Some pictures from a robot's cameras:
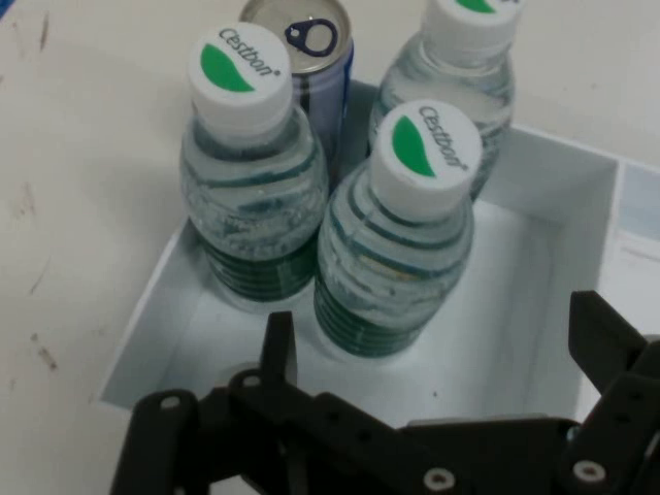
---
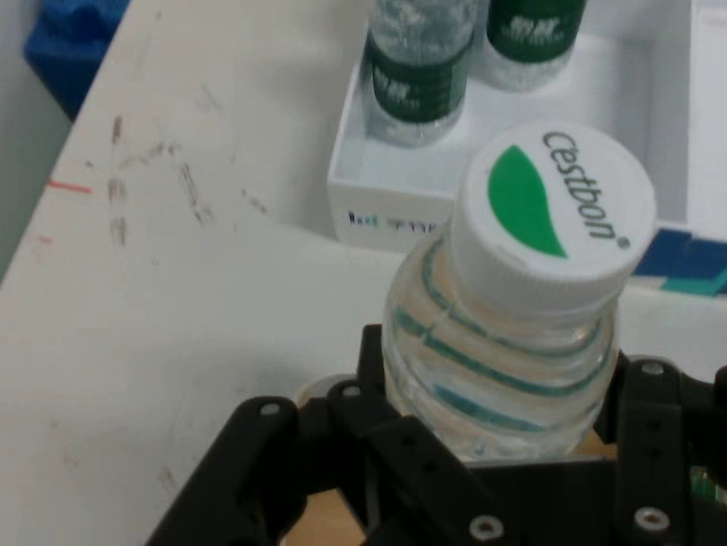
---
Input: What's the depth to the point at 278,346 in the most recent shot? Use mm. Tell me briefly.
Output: The depth is 422 millimetres.
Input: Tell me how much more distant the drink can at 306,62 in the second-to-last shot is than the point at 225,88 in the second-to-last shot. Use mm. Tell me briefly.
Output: It's 65 millimetres farther away.
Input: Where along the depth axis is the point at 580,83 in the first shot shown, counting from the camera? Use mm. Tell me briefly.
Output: About 436 millimetres.
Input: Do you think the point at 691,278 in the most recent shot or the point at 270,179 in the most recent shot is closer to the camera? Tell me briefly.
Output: Closer: the point at 691,278 in the most recent shot
